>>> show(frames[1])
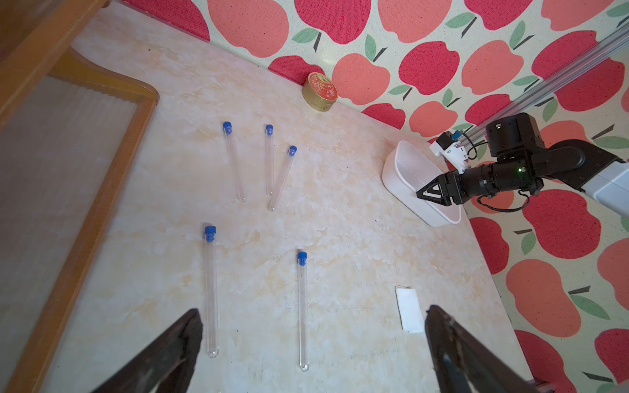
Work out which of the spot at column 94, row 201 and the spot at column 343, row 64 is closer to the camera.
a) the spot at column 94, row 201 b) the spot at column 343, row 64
a)
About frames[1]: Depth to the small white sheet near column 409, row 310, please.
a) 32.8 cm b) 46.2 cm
b)
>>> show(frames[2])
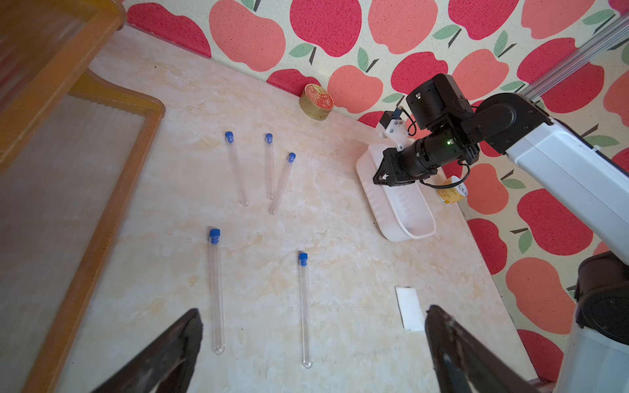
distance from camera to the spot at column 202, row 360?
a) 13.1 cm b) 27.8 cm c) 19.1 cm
b)
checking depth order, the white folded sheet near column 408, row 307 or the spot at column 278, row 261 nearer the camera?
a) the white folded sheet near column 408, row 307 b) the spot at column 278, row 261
b)
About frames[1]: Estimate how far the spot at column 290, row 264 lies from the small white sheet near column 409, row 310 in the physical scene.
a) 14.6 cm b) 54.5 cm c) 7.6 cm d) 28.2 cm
d)
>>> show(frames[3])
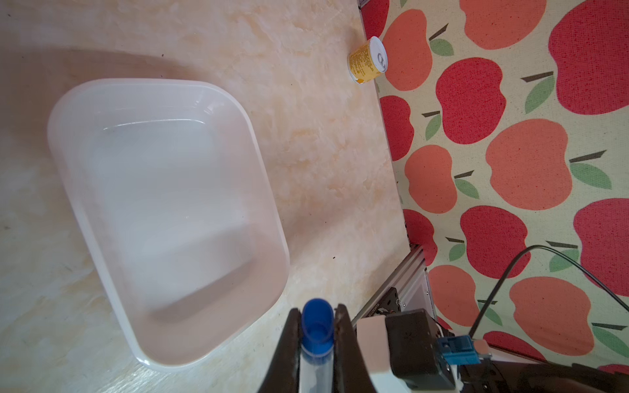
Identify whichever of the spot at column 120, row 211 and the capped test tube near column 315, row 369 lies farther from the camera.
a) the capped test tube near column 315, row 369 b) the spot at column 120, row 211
b)
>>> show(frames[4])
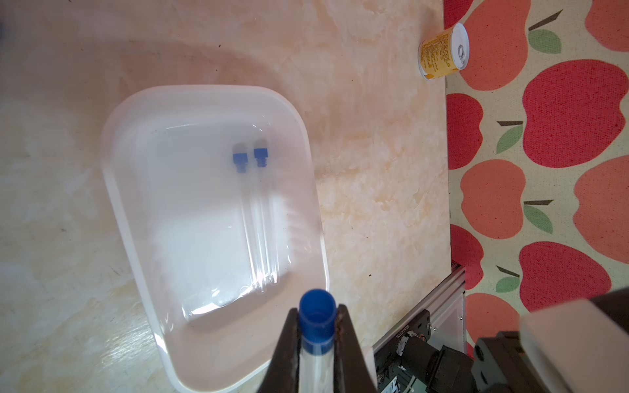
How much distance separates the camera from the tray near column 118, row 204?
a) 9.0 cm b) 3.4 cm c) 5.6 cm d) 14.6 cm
d)
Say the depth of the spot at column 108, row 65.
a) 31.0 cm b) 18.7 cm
b)
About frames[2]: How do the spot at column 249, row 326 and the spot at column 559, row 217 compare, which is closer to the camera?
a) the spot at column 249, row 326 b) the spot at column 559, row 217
a)
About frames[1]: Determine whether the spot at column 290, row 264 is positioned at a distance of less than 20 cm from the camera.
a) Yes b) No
b)
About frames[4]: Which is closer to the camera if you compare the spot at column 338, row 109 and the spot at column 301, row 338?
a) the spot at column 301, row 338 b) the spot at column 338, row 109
a)
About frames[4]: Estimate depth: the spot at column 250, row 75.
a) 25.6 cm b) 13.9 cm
a)
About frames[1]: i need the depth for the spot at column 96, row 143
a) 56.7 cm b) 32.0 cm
b)
